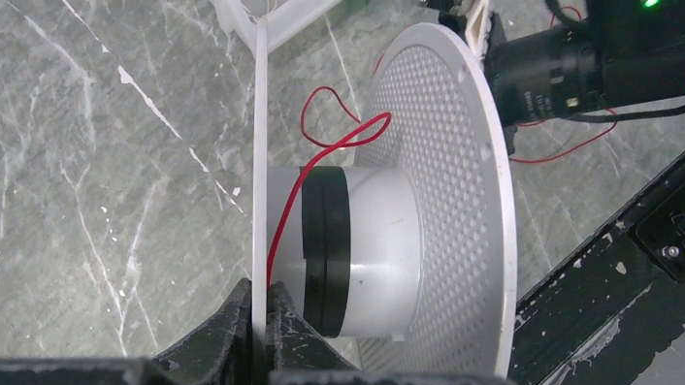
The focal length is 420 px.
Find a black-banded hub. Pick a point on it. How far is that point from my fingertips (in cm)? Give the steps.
Where the fingertips would meet: at (265, 284), depth ≈ 14.9 cm
Black-banded hub: at (376, 252), depth ≈ 16.0 cm
Ahead = object depth - fingertip depth = 16.0 - 14.9 = 1.1 cm
Right of the fingertips ≈ 4.2 cm
Down from the fingertips ≈ -1.1 cm
Total distance = sqrt(ahead^2 + right^2 + down^2) = sqrt(1.1^2 + 4.2^2 + (-1.1)^2) = 4.5 cm
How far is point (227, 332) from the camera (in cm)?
9.3
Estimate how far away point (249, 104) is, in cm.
41.8
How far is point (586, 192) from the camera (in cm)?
41.0
